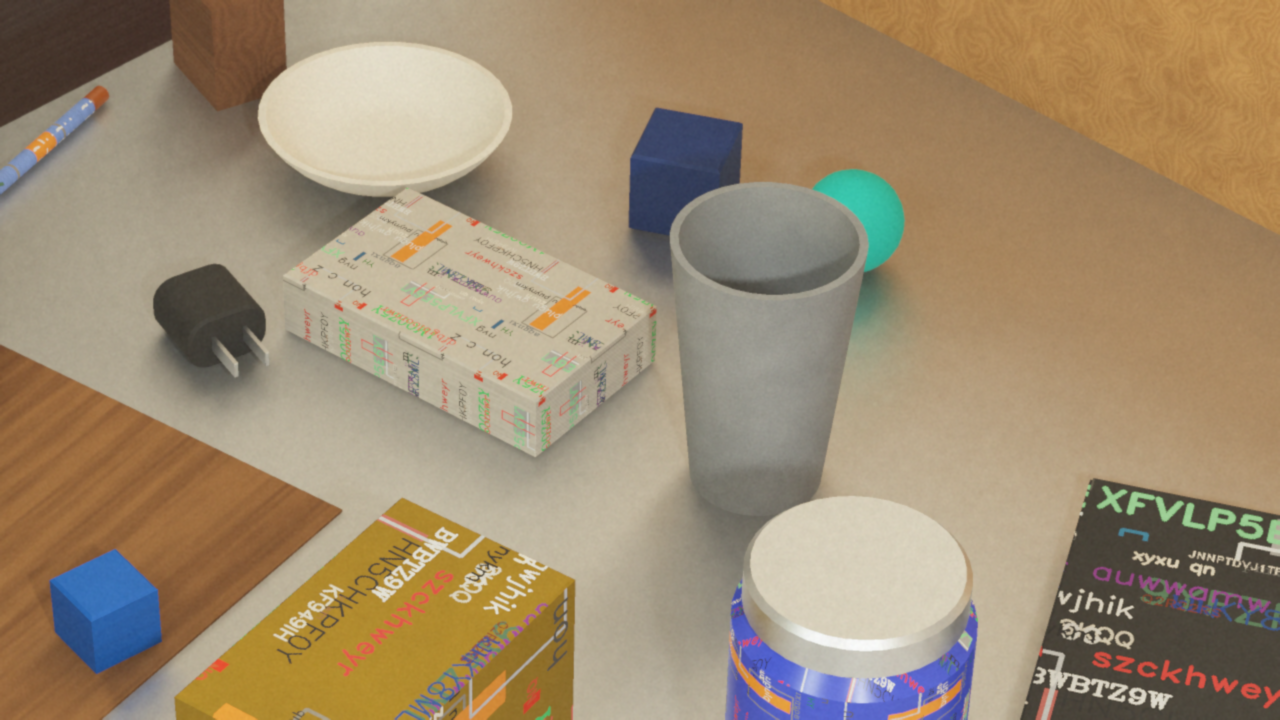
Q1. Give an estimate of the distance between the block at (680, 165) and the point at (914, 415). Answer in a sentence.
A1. It's about 0.14 meters.

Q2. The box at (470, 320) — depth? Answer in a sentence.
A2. It's roughly 1.30 meters from the lens.

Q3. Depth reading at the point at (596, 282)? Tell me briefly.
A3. 1.32 meters.

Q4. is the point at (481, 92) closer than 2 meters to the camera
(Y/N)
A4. Y.

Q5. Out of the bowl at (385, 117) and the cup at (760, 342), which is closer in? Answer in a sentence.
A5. The cup is closer to the camera.

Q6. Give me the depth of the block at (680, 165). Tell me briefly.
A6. Roughly 1.36 meters.

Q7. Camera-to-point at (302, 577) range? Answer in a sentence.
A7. Its depth is about 1.23 meters.

